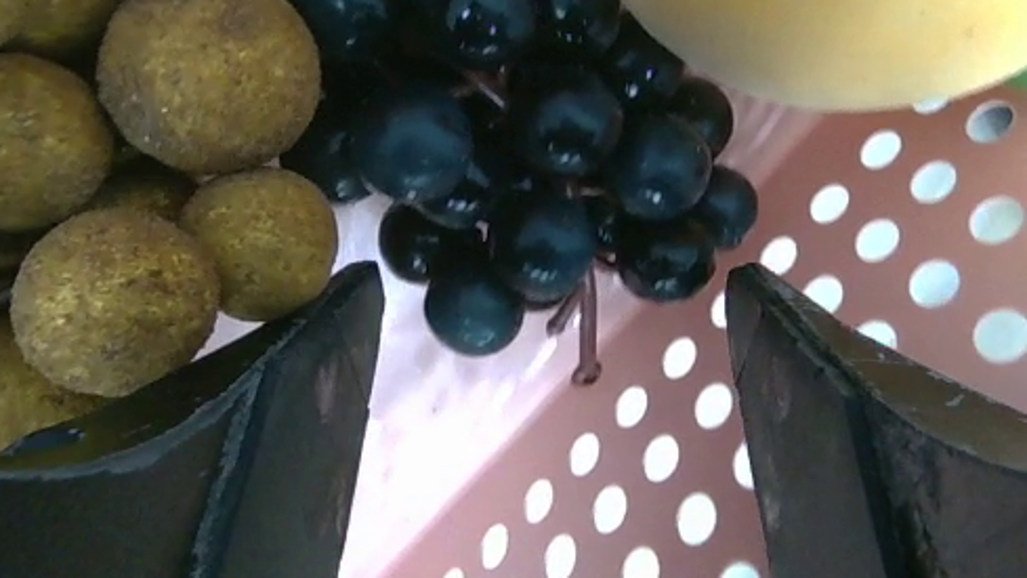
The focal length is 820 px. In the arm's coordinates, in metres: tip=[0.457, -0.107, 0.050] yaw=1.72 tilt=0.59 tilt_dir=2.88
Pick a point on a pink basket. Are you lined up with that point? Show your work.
Pink basket: at (561, 473)
Where the gripper would land: (555, 285)
Error right in the picture: about 0.005 m
Error up in the picture: about -0.055 m
Picture right, in the arm's axes = (cos(yaw), sin(yaw)) = (cos(1.72), sin(1.72)) = (-0.149, 0.989)
Picture up, in the arm's axes = (-sin(yaw), cos(yaw)) = (-0.989, -0.149)
Move = error right * picture right + error up * picture up = 0.005 * (-0.149, 0.989) + (-0.055) * (-0.989, -0.149) = (0.054, 0.013) m
Target = tip + move = (0.457, -0.107) + (0.054, 0.013) = (0.511, -0.094) m
Distance to move = sqrt(0.054^2 + 0.013^2) = 0.056 m
Lined up (within 0.02 m)? 0.056 >= 0.02, so no
